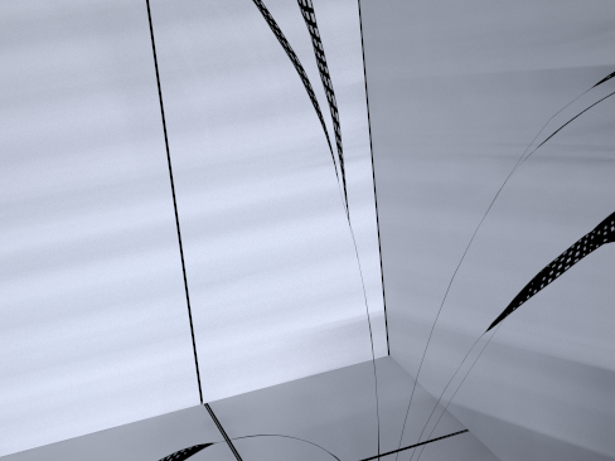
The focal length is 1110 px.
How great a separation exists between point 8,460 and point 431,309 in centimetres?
124

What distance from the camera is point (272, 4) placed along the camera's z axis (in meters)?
3.05

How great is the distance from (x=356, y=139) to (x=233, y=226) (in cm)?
44

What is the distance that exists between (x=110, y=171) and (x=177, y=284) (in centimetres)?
39

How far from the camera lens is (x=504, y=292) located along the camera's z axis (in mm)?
2656

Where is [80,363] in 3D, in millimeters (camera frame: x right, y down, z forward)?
(-636, 369, 3162)

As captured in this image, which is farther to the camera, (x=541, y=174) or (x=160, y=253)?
(x=160, y=253)

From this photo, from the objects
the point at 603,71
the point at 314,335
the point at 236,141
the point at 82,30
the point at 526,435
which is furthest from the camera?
the point at 314,335

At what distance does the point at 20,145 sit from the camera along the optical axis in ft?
9.62

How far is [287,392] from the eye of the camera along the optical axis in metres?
3.34

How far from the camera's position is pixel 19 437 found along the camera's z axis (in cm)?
316

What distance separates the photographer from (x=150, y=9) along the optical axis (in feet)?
9.66

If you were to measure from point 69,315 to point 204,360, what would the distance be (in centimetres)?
43

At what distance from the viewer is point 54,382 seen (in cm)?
315

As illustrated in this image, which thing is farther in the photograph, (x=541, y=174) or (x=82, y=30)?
(x=82, y=30)

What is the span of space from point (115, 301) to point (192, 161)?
45cm

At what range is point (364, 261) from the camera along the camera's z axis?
3.38 meters

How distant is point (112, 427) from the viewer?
325 centimetres

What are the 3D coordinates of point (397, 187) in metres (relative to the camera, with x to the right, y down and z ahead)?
(0.26, -0.12, 3.16)

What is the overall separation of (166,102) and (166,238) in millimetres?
389

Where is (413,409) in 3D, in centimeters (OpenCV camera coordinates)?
(30, 50, 317)

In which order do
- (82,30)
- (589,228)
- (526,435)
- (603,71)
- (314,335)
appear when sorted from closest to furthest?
(603,71)
(589,228)
(526,435)
(82,30)
(314,335)

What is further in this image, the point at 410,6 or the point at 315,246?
the point at 315,246
